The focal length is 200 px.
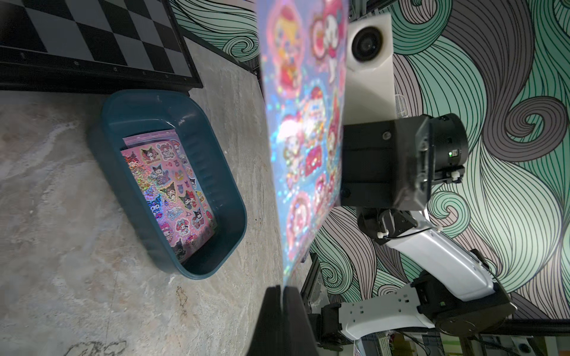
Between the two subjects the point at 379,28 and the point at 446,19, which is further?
the point at 446,19

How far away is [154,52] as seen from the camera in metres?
0.32

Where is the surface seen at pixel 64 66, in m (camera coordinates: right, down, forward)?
(-0.227, -0.113, 0.208)

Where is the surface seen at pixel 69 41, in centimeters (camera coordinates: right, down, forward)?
(-23.1, -14.4, 21.8)

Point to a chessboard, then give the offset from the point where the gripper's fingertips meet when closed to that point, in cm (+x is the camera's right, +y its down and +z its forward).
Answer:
(92, 31), offset (-22.8, -22.0, 14.5)

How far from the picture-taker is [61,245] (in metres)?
0.20

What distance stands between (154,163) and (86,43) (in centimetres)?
15.1

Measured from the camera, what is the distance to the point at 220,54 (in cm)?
57.7

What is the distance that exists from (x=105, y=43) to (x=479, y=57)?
86.1 centimetres

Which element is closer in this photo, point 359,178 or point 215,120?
point 359,178

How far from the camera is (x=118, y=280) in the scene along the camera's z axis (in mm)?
239

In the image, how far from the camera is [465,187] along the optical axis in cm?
63.3

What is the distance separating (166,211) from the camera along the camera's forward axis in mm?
310

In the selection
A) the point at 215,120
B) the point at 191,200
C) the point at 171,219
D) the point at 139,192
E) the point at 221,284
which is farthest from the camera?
the point at 215,120

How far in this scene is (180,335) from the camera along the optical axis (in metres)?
0.29

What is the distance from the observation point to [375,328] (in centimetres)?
44.7

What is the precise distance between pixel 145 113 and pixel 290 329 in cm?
34.3

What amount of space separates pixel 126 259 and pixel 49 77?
0.665 feet
